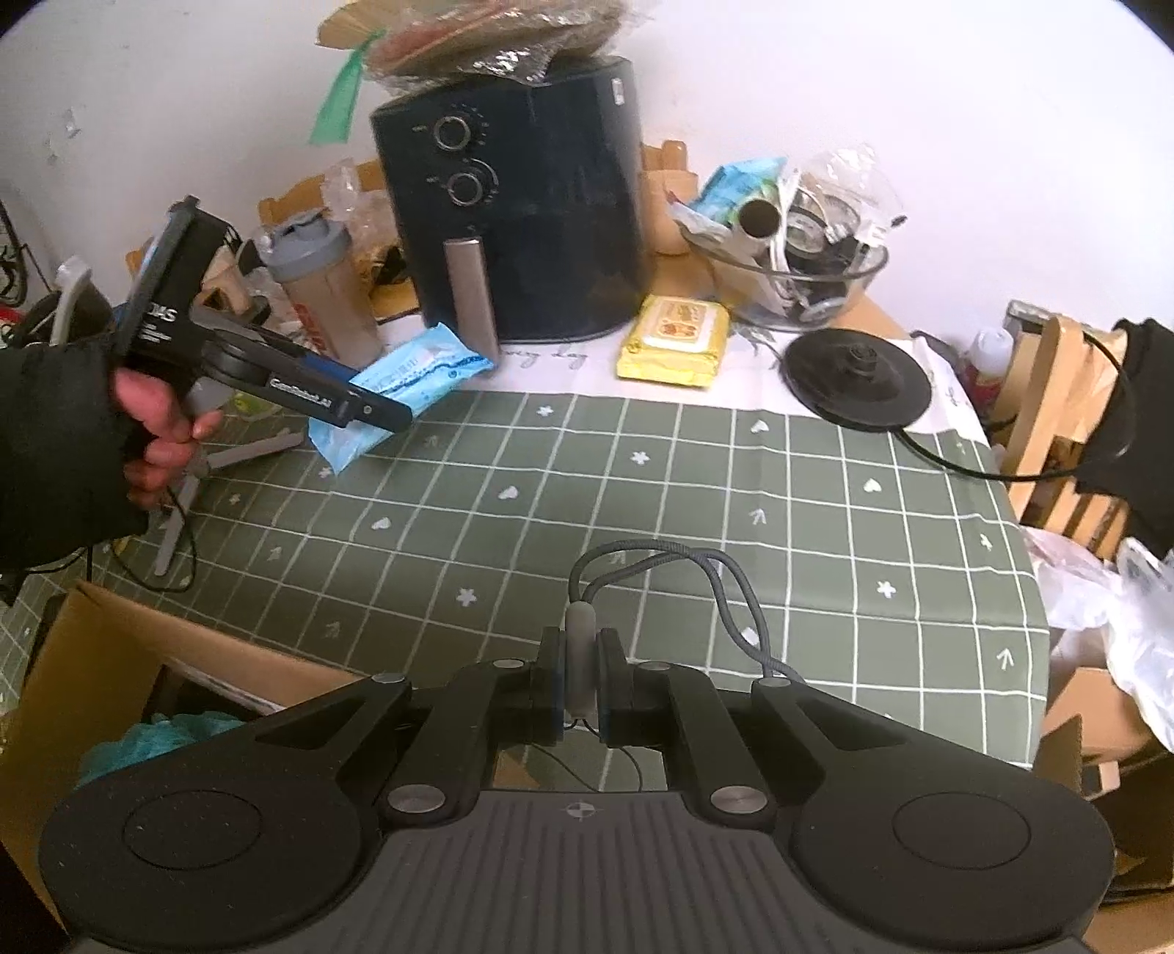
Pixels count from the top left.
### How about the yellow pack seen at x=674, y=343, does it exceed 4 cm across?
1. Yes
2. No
1.

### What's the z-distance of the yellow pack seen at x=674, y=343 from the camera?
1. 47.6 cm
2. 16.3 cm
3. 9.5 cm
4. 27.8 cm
1.

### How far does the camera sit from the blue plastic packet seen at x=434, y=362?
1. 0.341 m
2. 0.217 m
1.

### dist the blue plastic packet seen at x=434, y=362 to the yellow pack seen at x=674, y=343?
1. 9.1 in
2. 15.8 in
1.

